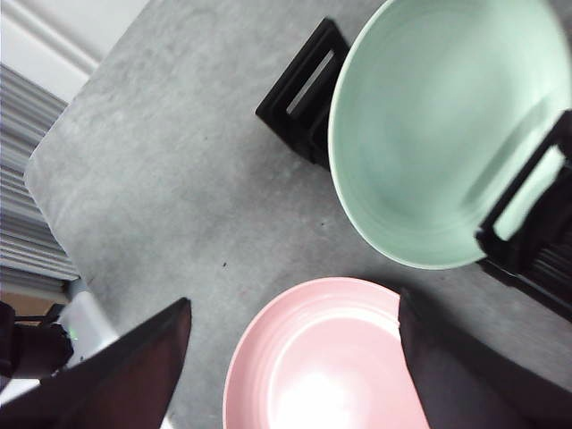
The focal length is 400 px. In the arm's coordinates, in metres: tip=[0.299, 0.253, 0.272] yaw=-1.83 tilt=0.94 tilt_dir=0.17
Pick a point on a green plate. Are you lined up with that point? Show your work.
Green plate: pixel (439, 116)
Spot straight below the gripper: (446, 373)
Gap right in the picture: about 0.038 m
Gap up in the picture: about 0.166 m
Picture right, in the arm's axes = (cos(yaw), sin(yaw)) = (cos(-1.83), sin(-1.83)) = (-0.256, -0.967)
Picture up, in the arm's axes = (-sin(yaw), cos(yaw)) = (0.967, -0.256)
Move = gap right * picture right + gap up * picture up = 0.038 * (-0.256, -0.967) + 0.166 * (0.967, -0.256) = (0.151, -0.079) m
Target = tip + move = (0.299, 0.253) + (0.151, -0.079) = (0.450, 0.174) m
Length of the move = sqrt(0.151^2 + (-0.079)^2) = 0.170 m
Lined up (within 0.02 m)? 0.170 >= 0.02, so no
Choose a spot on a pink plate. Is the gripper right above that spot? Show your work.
Pink plate: pixel (314, 375)
Spot straight below the gripper: (446, 373)
Gap right in the picture: about -0.109 m
Gap up in the picture: about 0.000 m
Picture right, in the arm's axes = (cos(yaw), sin(yaw)) = (cos(-1.83), sin(-1.83)) = (-0.256, -0.967)
Picture up, in the arm's axes = (-sin(yaw), cos(yaw)) = (0.967, -0.256)
Move = gap right * picture right + gap up * picture up = -0.109 * (-0.256, -0.967) + 0.000 * (0.967, -0.256) = (0.028, 0.105) m
Target = tip + move = (0.299, 0.253) + (0.028, 0.105) = (0.327, 0.358) m
Length of the move = sqrt(0.028^2 + 0.105^2) = 0.109 m
Lined up (within 0.02 m)? 0.109 >= 0.02, so no
